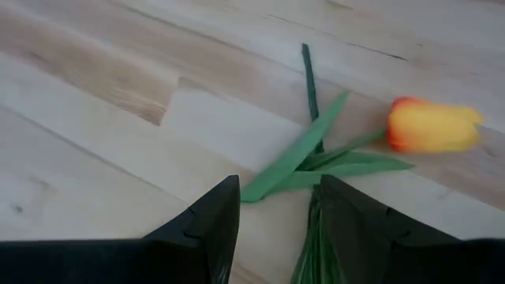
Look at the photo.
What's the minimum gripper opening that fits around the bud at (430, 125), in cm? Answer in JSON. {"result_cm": 2.8}
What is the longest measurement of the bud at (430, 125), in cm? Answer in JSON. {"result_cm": 4.9}
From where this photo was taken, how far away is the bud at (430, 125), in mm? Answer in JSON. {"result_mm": 140}
